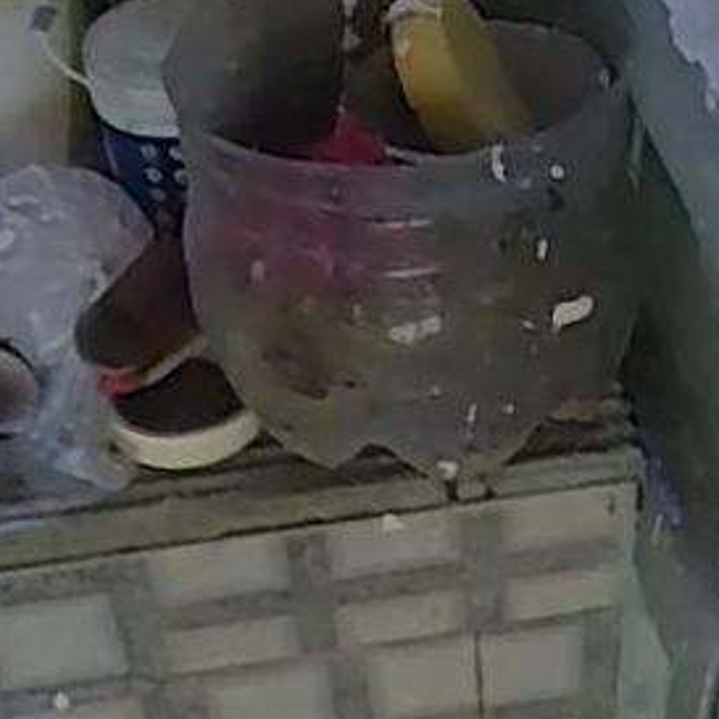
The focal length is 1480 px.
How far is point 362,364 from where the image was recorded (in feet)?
2.29

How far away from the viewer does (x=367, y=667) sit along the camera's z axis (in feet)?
3.04

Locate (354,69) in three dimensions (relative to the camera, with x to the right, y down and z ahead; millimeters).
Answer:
(-3, -164, 826)

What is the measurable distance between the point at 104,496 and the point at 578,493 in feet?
0.85

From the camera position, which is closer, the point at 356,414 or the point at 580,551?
the point at 356,414

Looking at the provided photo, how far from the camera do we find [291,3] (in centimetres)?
82.9

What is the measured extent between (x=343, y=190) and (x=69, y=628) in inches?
13.25

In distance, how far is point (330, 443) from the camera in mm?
748

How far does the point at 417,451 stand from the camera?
2.429 feet

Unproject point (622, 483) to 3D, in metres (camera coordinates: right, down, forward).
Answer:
(0.148, 0.069, 0.833)

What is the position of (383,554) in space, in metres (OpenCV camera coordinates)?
(0.014, 0.108, 0.847)

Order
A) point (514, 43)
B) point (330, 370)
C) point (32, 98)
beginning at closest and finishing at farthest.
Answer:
point (330, 370) → point (514, 43) → point (32, 98)

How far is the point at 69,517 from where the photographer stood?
0.81 meters

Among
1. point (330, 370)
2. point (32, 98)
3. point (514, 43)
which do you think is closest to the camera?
point (330, 370)

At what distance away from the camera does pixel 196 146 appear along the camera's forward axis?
2.256ft

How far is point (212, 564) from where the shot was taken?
2.729 ft

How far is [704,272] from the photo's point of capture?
79.7 cm

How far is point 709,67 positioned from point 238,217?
0.23 m

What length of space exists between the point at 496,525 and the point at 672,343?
143mm

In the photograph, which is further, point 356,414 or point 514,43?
point 514,43

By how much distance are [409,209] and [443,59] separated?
12.0 centimetres

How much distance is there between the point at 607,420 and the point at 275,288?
0.764ft
